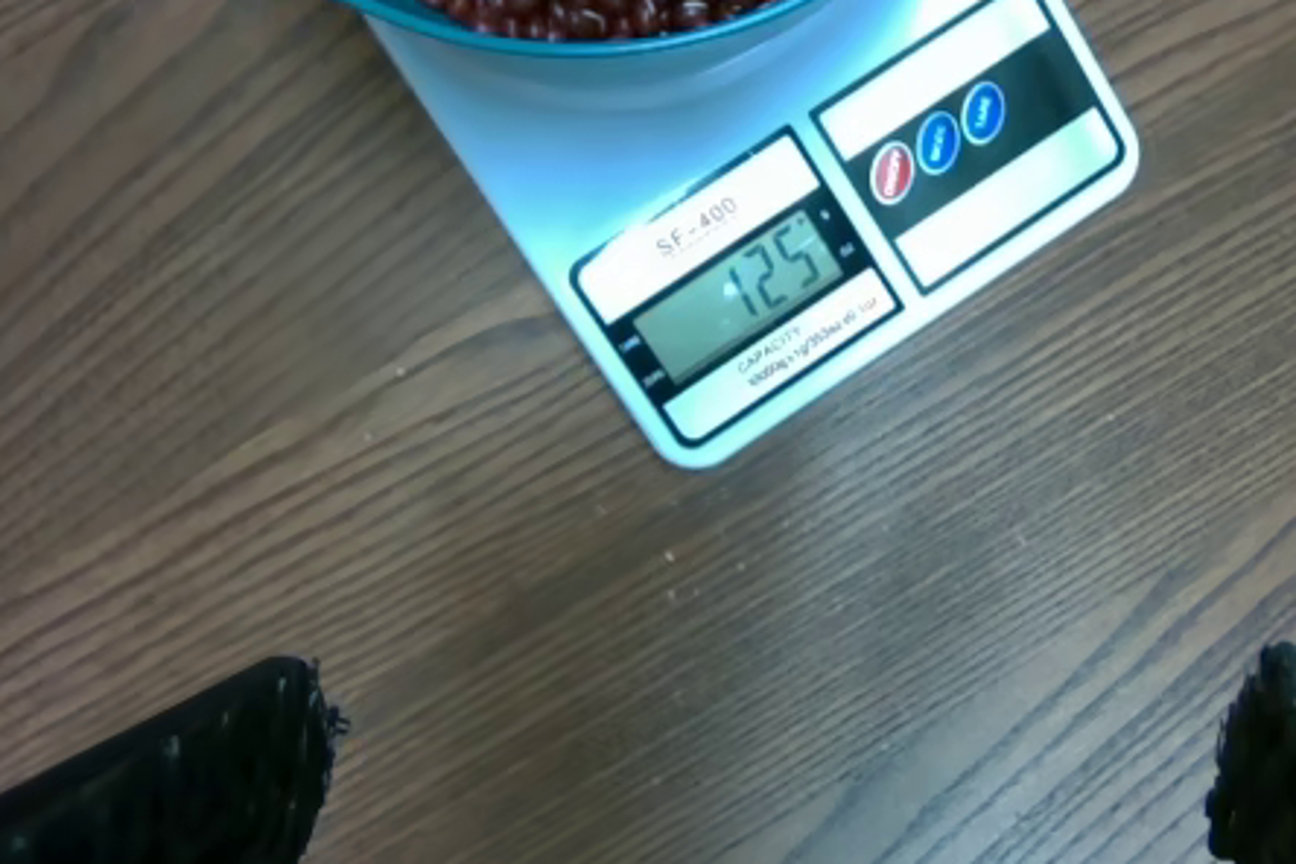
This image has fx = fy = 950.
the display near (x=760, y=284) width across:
2.0 centimetres.
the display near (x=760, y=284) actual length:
5.2 centimetres.
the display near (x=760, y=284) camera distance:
24.8 centimetres.
